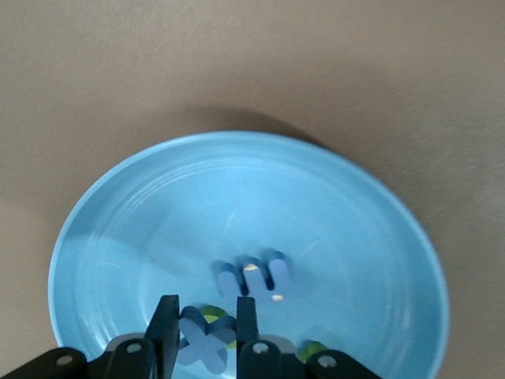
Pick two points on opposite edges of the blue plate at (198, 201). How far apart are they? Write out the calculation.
Physical size ≈ 18.1 cm
Edges: (61, 231), (443, 280)
Size in the image = √((443 − 61)² + (280 − 231)²) = 385 px
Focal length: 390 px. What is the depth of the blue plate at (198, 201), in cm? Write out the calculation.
Distance from the camera = focal length × physical size / size in the image = 390 × 18.1 / 385 = 18.3 cm
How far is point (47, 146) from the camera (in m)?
0.20
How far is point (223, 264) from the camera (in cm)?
20.7
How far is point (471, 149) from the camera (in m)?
0.18
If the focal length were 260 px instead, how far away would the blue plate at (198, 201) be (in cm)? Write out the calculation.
Distance from the camera = focal length × physical size / size in the image = 260 × 18.1 / 385 = 12.2 cm
